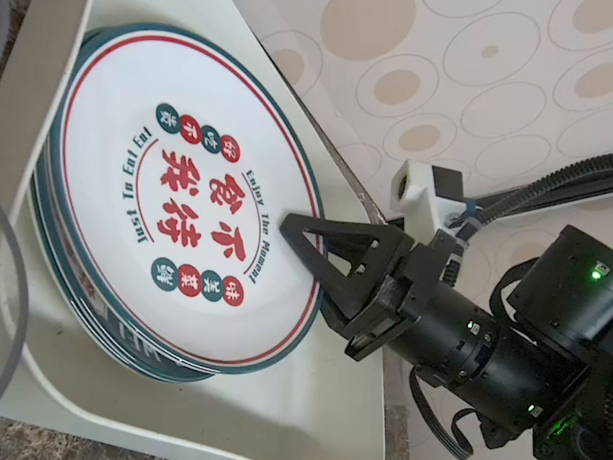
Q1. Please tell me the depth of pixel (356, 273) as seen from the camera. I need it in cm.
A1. Its depth is about 32.9 centimetres.

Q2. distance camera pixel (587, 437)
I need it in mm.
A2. The camera is 294 millimetres from pixel (587, 437).

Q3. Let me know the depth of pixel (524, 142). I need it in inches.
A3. 31.0 inches.

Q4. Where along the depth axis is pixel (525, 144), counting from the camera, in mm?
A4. Looks like 787 millimetres.

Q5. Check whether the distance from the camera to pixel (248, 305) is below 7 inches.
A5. No

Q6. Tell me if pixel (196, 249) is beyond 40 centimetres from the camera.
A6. No

